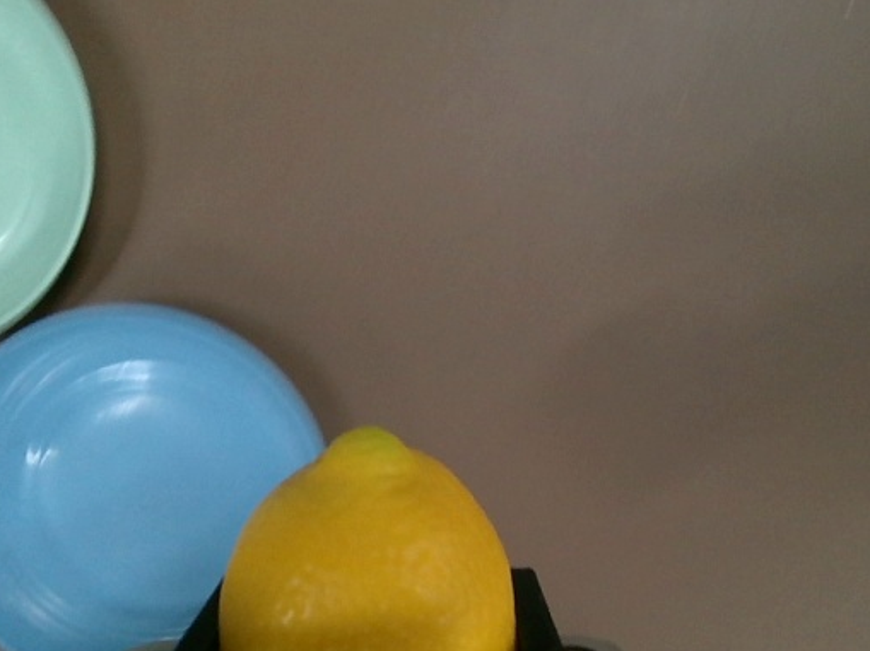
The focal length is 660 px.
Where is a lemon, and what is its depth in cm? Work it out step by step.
Position in the image: (368, 592)
Opposite edges: (223, 595), (511, 595)
Size in the image = 511 - 223 = 288 px
True size ≈ 5.7 cm
Depth = focal length × true size / size in the image = 660 × 5.7 / 288 = 13.1 cm
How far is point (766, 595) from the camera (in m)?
0.360
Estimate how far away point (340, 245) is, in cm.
33.4
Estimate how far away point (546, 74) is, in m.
0.325
